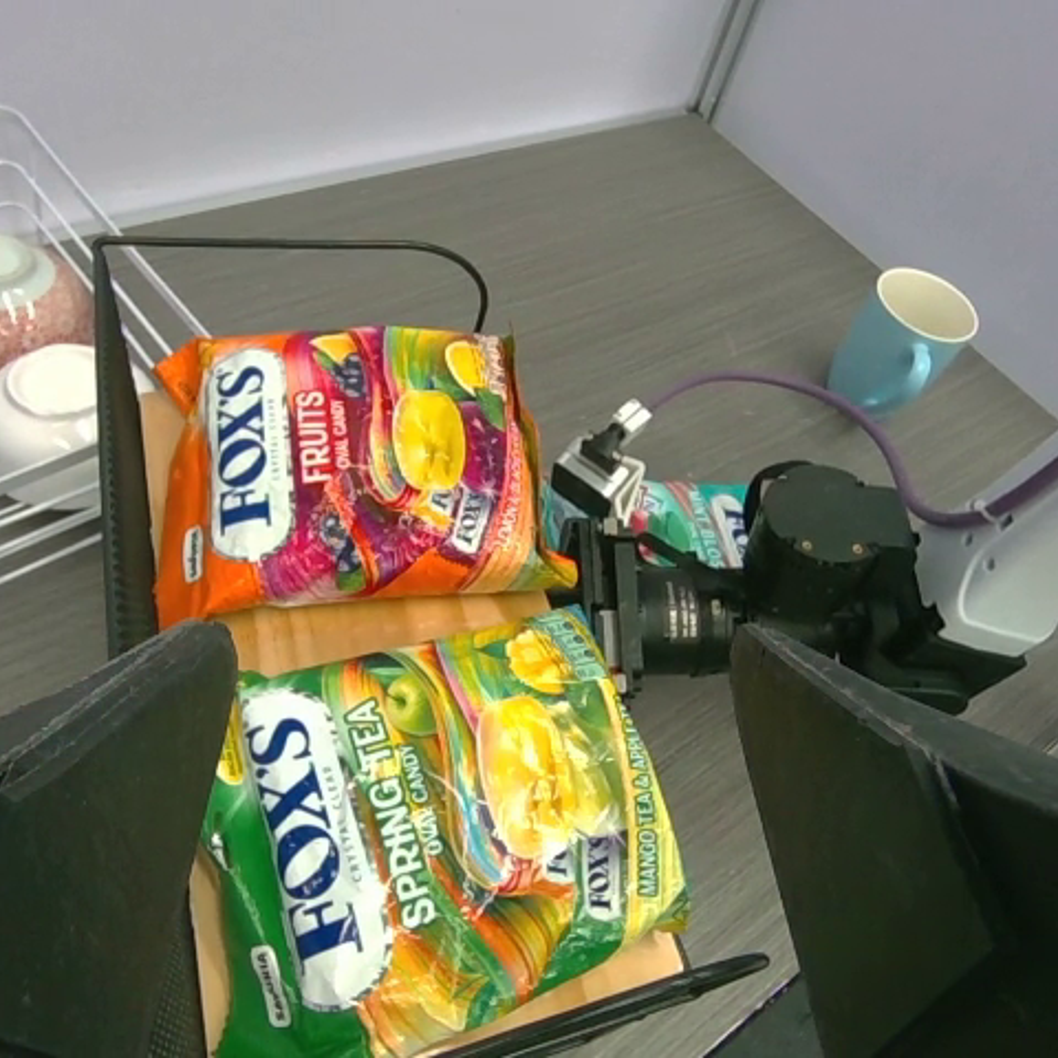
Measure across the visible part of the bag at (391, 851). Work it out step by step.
True size ≈ 13.8 cm
Endpoints: (220, 887), (659, 797)
Size in pixels = √((659 - 220)² + (887 - 797)²) = 448 px
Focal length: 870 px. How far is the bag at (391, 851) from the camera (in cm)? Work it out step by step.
Depth = focal length × true size / size in pixels = 870 × 13.8 / 448 = 26.8 cm
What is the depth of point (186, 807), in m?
0.126
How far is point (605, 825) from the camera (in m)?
0.277
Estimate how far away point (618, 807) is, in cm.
28.0
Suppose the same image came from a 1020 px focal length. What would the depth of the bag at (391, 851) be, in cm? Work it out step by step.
Depth = focal length × true size / size in pixels = 1020 × 13.8 / 448 = 31.4 cm
